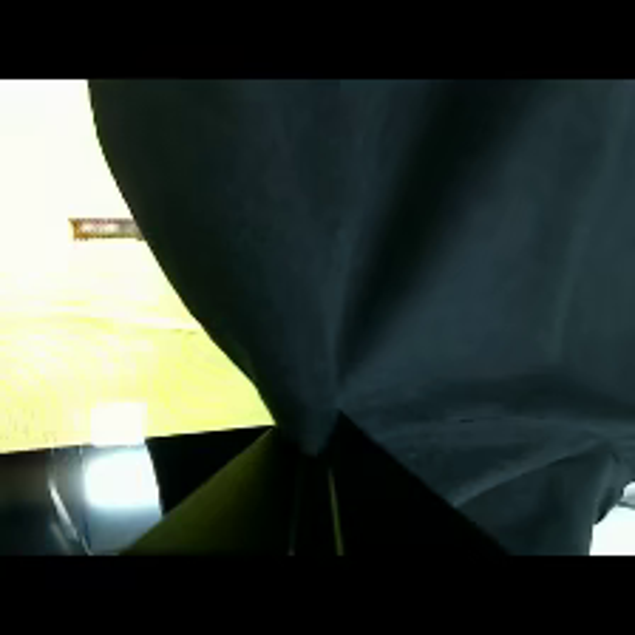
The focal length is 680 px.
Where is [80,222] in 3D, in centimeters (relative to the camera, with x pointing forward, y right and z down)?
(17.2, -5.4, -2.7)

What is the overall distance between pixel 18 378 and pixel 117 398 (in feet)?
0.090

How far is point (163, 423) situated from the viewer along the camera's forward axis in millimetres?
203

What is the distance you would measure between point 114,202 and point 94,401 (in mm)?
58

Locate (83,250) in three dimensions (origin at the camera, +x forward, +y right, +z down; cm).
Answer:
(17.5, -5.5, -2.0)

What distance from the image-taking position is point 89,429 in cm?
19.6

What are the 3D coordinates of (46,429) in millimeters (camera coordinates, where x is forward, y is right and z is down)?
(191, -70, 28)

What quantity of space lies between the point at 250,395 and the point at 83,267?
6.4cm

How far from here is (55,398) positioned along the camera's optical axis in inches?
7.46

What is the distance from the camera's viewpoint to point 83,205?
17.0cm

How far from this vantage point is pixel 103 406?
0.195 meters

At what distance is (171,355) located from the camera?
7.74 inches

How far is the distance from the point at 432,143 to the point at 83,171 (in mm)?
91

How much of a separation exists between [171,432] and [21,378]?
46 millimetres

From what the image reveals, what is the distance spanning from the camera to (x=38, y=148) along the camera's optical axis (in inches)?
6.33

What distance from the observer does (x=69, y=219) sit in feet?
0.560

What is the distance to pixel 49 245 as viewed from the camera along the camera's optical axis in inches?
6.77
